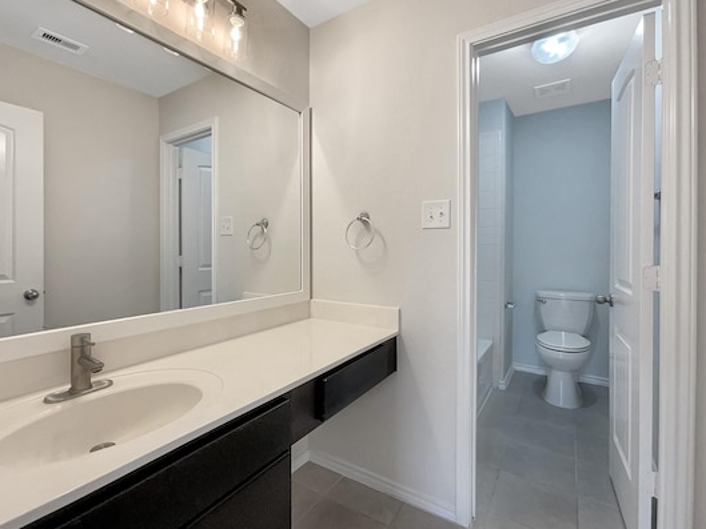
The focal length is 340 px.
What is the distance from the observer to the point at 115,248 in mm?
1137

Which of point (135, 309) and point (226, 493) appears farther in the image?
point (135, 309)

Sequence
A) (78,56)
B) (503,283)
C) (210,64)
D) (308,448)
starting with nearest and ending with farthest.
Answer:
1. (78,56)
2. (210,64)
3. (308,448)
4. (503,283)

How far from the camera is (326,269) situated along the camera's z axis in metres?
1.83

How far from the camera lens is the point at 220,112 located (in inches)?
55.9

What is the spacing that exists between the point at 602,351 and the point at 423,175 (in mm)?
2610

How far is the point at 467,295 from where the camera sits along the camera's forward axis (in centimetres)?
143

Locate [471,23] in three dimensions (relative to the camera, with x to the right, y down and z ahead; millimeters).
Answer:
(485, -1000, 1380)

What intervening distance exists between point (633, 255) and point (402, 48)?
129 cm

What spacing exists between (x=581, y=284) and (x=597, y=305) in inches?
8.0

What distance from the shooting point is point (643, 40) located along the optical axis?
124 centimetres

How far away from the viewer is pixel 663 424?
116 centimetres

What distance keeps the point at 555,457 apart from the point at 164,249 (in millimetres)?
2247

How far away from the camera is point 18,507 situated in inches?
19.7

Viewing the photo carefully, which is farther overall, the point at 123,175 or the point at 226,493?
the point at 123,175

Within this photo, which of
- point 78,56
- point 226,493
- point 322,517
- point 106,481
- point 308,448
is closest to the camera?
point 106,481

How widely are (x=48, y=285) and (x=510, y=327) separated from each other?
3298mm

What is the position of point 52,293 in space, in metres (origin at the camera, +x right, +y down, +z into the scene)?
(-0.89, 0.08, 0.98)

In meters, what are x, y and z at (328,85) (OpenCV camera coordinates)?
(-0.13, -0.95, 1.75)

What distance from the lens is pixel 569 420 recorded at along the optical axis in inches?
94.5

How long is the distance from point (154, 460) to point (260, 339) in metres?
0.81

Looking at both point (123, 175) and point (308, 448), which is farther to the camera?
point (308, 448)

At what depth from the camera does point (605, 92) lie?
2720 mm
